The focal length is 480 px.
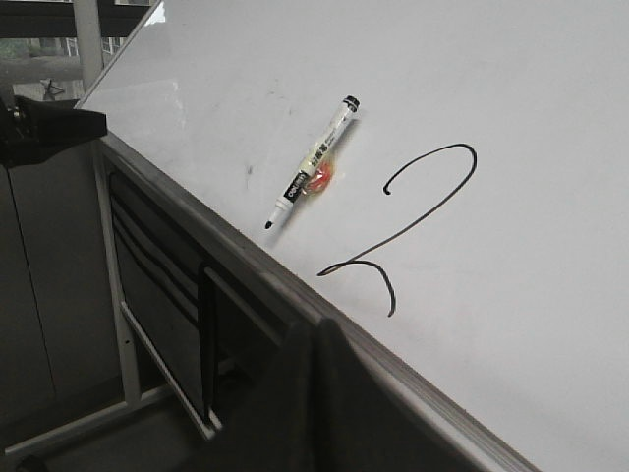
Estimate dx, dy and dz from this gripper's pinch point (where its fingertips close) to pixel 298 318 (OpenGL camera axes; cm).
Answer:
(-1.6, -4.0, -25.8)

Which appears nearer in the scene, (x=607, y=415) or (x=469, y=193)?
(x=607, y=415)

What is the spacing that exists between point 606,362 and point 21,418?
1.340 m

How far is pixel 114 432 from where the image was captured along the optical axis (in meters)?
1.303

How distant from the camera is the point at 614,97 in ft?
1.022

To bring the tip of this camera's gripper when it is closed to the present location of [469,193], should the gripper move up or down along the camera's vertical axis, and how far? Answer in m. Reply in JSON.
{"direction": "up", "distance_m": 0.055}

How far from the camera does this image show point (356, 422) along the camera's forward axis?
72 millimetres

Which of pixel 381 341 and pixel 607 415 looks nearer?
pixel 607 415

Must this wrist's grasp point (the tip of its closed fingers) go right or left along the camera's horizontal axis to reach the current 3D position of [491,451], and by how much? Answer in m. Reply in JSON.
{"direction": "right", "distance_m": 0.091}

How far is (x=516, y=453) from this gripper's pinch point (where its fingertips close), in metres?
0.193

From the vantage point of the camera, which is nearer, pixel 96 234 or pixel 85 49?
pixel 85 49

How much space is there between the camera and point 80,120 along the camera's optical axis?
442 millimetres

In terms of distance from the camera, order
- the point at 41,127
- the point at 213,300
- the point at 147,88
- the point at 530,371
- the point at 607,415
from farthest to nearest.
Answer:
the point at 147,88 → the point at 213,300 → the point at 41,127 → the point at 530,371 → the point at 607,415

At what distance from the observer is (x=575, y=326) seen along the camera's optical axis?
10.40 inches

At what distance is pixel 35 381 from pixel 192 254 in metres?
0.809

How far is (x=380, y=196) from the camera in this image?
38.3 cm

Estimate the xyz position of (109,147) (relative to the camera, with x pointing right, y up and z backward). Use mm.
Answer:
(-316, 117, -732)

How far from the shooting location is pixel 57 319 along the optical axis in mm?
1125

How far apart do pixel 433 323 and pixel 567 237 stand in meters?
0.095

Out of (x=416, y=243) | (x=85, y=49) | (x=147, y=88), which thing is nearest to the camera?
(x=416, y=243)

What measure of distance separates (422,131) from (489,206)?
0.096 meters

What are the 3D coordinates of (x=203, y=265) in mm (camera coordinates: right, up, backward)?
(-145, -51, -611)

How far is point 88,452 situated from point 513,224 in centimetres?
131.3

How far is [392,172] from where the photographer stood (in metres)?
0.387

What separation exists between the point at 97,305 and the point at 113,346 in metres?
0.136

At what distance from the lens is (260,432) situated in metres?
0.069

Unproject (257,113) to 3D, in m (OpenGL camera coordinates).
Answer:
(-0.068, 0.126, -0.539)
